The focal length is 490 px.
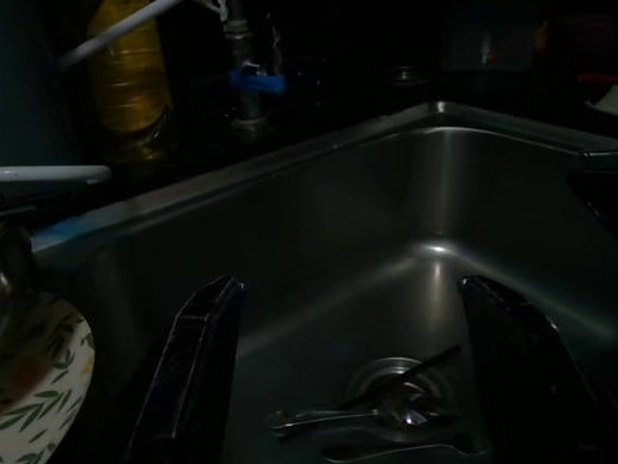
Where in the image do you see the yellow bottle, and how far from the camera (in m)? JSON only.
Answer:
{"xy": [130, 79], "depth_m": 0.461}

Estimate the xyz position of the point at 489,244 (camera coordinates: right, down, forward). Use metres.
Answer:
(0.231, 0.016, 0.619)

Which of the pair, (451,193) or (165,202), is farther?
(451,193)

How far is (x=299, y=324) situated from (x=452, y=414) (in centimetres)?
19.2

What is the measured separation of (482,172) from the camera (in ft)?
1.953

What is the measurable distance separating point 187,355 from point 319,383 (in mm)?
459

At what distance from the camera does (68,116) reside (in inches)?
15.96

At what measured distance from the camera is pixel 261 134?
1.725ft

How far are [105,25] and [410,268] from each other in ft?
1.439

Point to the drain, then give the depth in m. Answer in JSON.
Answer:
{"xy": [396, 394], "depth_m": 0.501}

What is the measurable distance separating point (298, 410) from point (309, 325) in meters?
0.110

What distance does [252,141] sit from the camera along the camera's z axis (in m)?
0.512

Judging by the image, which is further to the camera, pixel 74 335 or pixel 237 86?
pixel 237 86

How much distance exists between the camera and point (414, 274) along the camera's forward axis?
2.080ft

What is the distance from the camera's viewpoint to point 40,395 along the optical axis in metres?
0.212

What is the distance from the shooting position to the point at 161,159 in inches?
19.11

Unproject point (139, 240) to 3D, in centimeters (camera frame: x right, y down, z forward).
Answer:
(-15.0, 0.8, 43.3)

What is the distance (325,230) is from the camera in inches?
22.22

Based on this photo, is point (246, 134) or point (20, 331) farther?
point (246, 134)
